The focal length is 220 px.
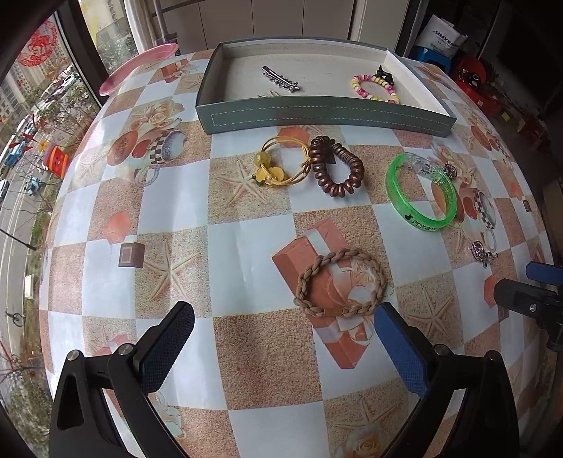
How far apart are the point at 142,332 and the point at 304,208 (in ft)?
0.499

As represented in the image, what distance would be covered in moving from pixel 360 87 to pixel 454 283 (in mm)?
242

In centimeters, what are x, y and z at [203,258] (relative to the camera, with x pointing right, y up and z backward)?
(-5.6, -1.2, -14.4)

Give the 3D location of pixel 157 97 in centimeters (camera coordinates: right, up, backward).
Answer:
(-17.3, 19.5, -21.1)

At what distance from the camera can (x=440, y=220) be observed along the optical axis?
0.159 m

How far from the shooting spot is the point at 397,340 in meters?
0.078

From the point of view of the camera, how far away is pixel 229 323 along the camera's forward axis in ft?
0.428

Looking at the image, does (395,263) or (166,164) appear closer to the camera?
(395,263)

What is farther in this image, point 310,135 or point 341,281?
point 310,135

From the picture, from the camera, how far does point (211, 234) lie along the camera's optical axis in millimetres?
151

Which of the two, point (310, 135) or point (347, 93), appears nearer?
point (310, 135)

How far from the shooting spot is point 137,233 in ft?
0.482

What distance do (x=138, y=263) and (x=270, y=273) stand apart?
10.2cm

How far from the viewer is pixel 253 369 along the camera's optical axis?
4.74 inches

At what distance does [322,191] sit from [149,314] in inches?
6.30

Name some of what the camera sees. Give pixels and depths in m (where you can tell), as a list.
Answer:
- grey tray [317,120]: 0.187 m
- braided tan bracelet [340,282]
- bench [246,247]: 0.149 m
- beaded bracelet [375,88]

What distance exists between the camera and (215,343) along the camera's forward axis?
125 mm

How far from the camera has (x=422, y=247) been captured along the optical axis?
15.0cm
